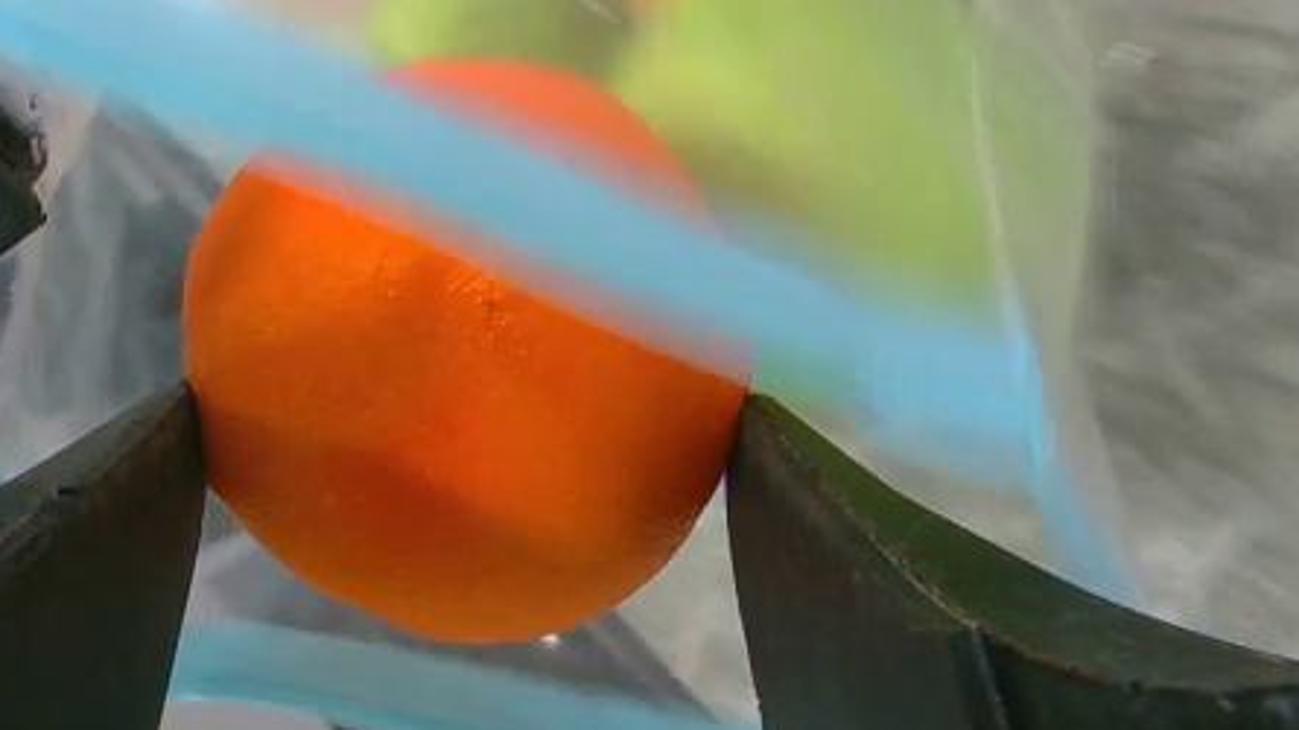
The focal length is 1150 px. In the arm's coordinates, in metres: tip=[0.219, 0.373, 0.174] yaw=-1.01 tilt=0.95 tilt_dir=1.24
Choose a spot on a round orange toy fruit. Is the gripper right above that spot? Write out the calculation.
Round orange toy fruit: pixel (459, 456)
Going straight down, the gripper lands at: (463, 416)
Offset right in the image ≈ 0.014 m
Offset up in the image ≈ 0.002 m
Image right, in the arm's axes = (cos(yaw), sin(yaw)) = (cos(-1.01), sin(-1.01)) = (0.532, -0.847)
Image up, in the arm's axes = (-sin(yaw), cos(yaw)) = (0.847, 0.532)
Move = offset right · image right + offset up · image up = 0.014 · (0.532, -0.847) + 0.002 · (0.847, 0.532) = (0.009, -0.011) m
Goal = tip + move = (0.219, 0.373) + (0.009, -0.011) = (0.228, 0.362) m
Length of the move = √(0.009² + (-0.011)²) = 0.014 m
Lined up (within 0.02 m)? 0.014 < 0.02, so yes
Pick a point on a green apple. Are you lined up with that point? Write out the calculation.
Green apple: pixel (938, 220)
Going straight down, the gripper lands at: (463, 416)
Offset right in the image ≈ 0.007 m
Offset up in the image ≈ 0.012 m
Image right, in the arm's axes = (cos(yaw), sin(yaw)) = (cos(-1.01), sin(-1.01)) = (0.532, -0.847)
Image up, in the arm's axes = (-sin(yaw), cos(yaw)) = (0.847, 0.532)
Move = offset right · image right + offset up · image up = 0.007 · (0.532, -0.847) + 0.012 · (0.847, 0.532) = (0.014, 0.000) m
Goal = tip + move = (0.219, 0.373) + (0.014, 0.000) = (0.233, 0.373) m
Length of the move = √(0.014² + 0.000²) = 0.014 m
Lined up (within 0.02 m)? 0.014 < 0.02, so yes
